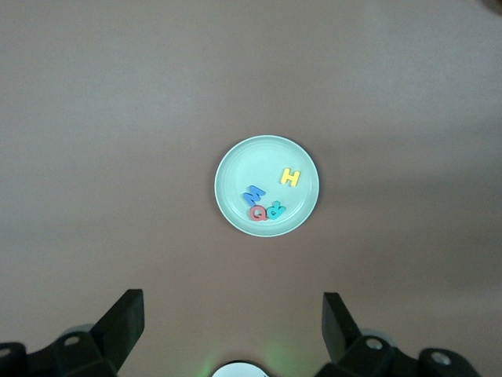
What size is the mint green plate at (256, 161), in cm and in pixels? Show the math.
Physical size ≈ 19.9 cm
Opposite edges: (215, 186), (318, 186)
Size in pixels = 318 - 215 = 103 px
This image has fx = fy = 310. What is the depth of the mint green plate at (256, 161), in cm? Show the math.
Depth = focal length × physical size / size in pixels = 310 × 19.9 / 103 = 59.9 cm
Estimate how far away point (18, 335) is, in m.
0.684
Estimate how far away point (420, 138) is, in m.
0.589
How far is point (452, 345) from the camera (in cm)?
70.0
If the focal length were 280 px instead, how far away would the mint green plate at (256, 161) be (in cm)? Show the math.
Depth = focal length × physical size / size in pixels = 280 × 19.9 / 103 = 54.1 cm
